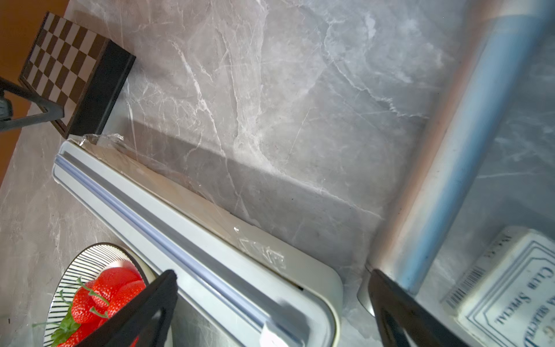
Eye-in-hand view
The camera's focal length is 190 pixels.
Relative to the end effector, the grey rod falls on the right.
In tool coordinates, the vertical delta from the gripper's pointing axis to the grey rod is 103 millimetres up.
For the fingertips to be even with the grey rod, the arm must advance 71 millimetres.
